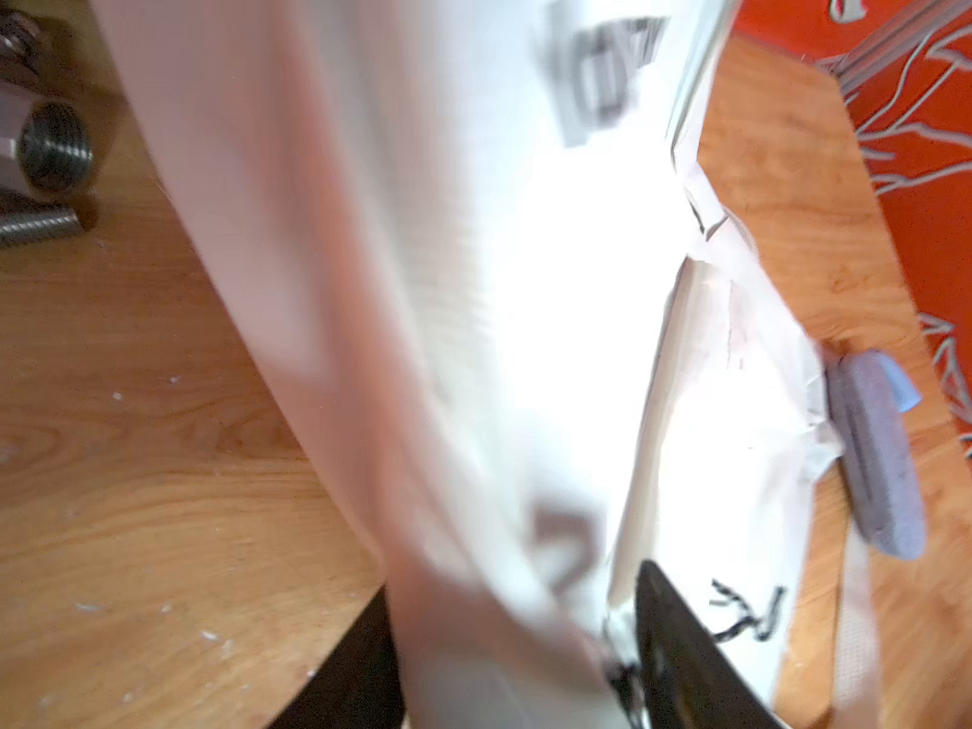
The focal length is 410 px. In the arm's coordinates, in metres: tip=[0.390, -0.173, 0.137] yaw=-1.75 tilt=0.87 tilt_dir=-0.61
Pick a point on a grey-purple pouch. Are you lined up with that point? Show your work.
Grey-purple pouch: at (877, 454)
Where the gripper would land if it went straight down: (409, 537)
Gap right in the image ≈ 0.373 m
Gap up in the image ≈ 0.042 m
Image right, in the arm's axes = (cos(yaw), sin(yaw)) = (cos(-1.75), sin(-1.75)) = (-0.178, -0.984)
Image up, in the arm's axes = (-sin(yaw), cos(yaw)) = (0.984, -0.178)
Move = gap right × image right + gap up × image up = 0.373 × (-0.178, -0.984) + 0.042 × (0.984, -0.178) = (-0.025, -0.375) m
Goal = tip + move = (0.390, -0.173) + (-0.025, -0.375) = (0.365, -0.548) m
Length of the move = √((-0.025)² + (-0.375)²) = 0.376 m
Lined up (within 0.02 m)? 0.376 ≥ 0.02, so no
